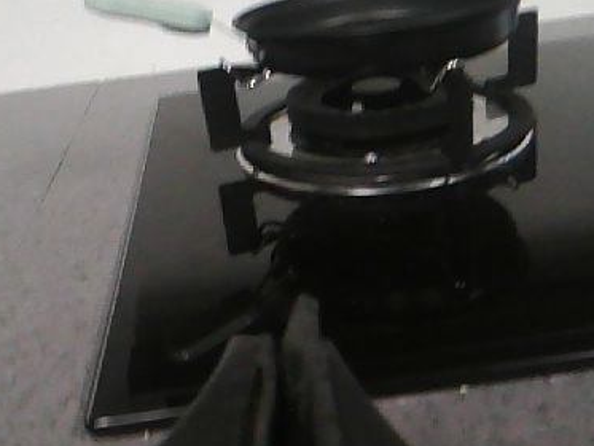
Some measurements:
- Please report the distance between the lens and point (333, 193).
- 40.6 cm
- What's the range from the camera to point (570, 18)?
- 73.9 cm
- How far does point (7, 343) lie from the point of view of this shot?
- 32.6 cm
